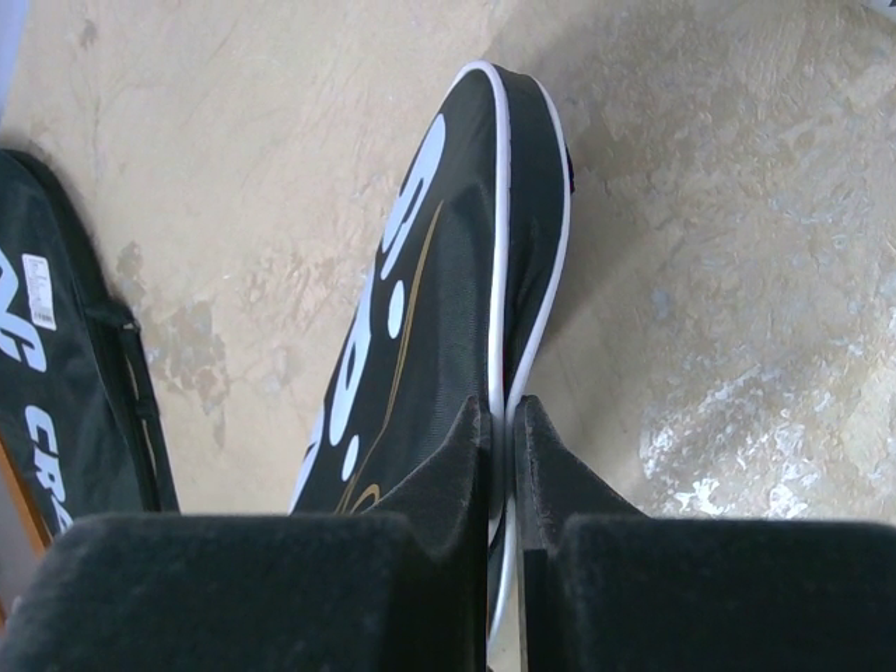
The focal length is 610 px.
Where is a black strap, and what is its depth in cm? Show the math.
Location: (109, 311)
Edges: (106, 302), (173, 482)
Size in pixels = √((173 - 106)² + (482 - 302)²) = 192 px
Real size ≈ 15.6 cm
Distance = focal length · real size / size in pixels = 610 · 15.6 / 192 = 49.6 cm
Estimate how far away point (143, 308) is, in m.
0.474
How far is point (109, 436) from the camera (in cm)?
50.0
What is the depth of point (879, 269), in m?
0.251
